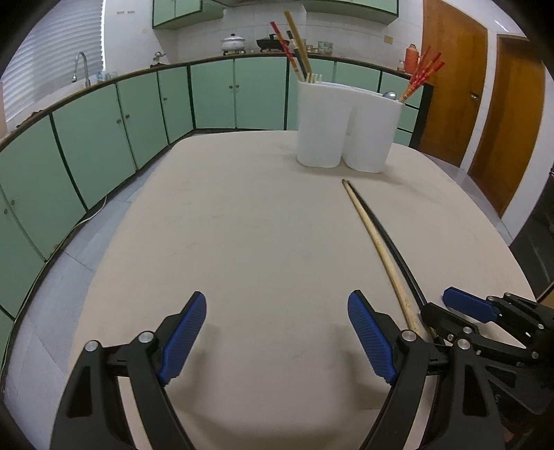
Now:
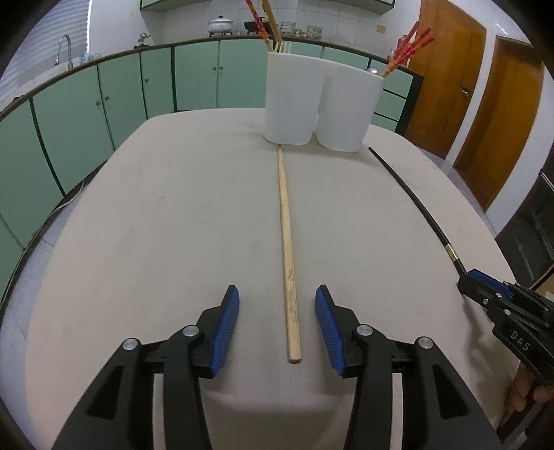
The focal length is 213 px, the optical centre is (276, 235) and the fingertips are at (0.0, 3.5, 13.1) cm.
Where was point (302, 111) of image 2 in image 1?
[332, 137]
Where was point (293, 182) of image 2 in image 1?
[328, 203]
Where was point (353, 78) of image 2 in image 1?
[376, 105]
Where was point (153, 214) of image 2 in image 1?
[208, 232]
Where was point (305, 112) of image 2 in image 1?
[334, 137]
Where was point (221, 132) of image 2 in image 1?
[257, 156]
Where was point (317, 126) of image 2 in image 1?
[344, 149]
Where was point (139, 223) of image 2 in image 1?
[195, 240]
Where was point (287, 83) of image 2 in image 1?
[318, 111]
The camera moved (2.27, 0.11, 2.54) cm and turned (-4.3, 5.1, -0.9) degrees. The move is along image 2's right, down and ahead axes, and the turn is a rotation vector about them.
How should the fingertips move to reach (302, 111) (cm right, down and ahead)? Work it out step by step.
Same point in image 1: (332, 137)
Lens distortion: too large to triangulate
Depth ≈ 22.7 cm
Right of the camera ≈ 3.1 cm
Down from the camera ≈ -15.1 cm
From the fingertips = (right, down, depth) − fingertips = (3.1, -15.1, 22.7) − (0.0, 3.5, 13.1) = (3.1, -18.6, 9.6) cm
Would closing now pinch that exact spot? no
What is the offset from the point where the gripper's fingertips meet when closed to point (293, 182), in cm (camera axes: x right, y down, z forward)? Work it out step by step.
Same point in image 1: (328, 203)
Lens distortion: too large to triangulate
Depth ≈ 20.6 cm
Right of the camera = (x − centre x) × depth / focal length = (293 − 276) × 20.6 / 213 = 1.6 cm
Down from the camera = (y − centre y) × depth / focal length = (182 − 235) × 20.6 / 213 = -5.1 cm
From the fingertips = (right, down, depth) − fingertips = (1.6, -5.1, 20.6) − (0.0, 3.5, 13.1) = (1.6, -8.6, 7.5) cm
Would closing now pinch that exact spot? no
